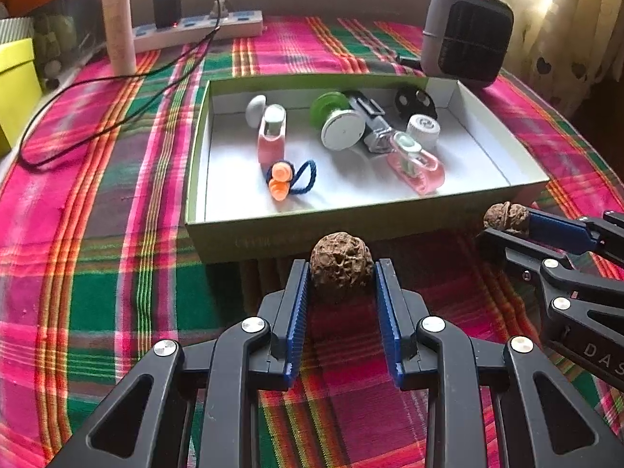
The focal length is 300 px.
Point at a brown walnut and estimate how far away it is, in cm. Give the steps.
Location: (342, 260)
Endpoints: (311, 275), (370, 253)
Apparent size = √((370 − 311)² + (275 − 253)²) = 63 px
True size ≈ 2.5 cm
Depth = focal length × true size / apparent size = 300 × 2.5 / 63 = 11.9 cm
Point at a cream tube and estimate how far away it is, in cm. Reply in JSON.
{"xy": [119, 18], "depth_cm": 22.2}
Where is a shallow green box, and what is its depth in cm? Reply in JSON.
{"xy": [265, 239], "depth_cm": 14.0}
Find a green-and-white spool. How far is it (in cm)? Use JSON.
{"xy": [339, 121], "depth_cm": 20.1}
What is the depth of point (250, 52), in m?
0.334
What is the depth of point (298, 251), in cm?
15.5
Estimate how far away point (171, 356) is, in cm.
6.0
